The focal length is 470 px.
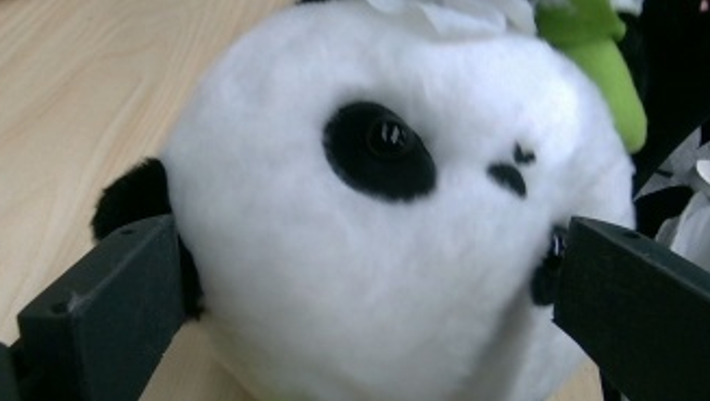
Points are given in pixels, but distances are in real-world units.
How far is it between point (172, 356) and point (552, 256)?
126 millimetres

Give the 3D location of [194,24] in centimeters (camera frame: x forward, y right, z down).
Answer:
(25.8, -9.0, -9.8)

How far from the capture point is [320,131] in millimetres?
100

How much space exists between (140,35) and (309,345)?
216mm

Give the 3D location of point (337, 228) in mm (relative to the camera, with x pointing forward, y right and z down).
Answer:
(94, -4, 6)

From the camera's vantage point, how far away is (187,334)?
16.0 centimetres

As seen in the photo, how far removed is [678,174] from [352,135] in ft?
5.393

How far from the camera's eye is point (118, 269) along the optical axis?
0.066 m

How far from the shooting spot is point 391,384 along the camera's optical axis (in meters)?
0.094

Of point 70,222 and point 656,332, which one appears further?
point 70,222

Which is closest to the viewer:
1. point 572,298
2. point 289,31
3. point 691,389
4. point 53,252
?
point 691,389

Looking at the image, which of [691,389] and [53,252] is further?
[53,252]

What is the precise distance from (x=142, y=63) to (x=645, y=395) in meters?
0.240

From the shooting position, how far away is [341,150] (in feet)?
0.324

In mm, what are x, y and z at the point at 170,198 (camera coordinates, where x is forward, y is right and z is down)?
(94, -38, 0)

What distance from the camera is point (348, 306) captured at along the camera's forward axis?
0.092 metres

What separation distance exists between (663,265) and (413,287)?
0.041m

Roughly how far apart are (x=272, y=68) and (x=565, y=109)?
66 mm

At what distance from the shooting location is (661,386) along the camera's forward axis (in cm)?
7.0

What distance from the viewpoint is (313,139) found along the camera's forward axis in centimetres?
9.9

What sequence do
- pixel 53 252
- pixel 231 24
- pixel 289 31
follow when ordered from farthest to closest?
1. pixel 231 24
2. pixel 53 252
3. pixel 289 31

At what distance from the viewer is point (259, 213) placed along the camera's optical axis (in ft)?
0.312
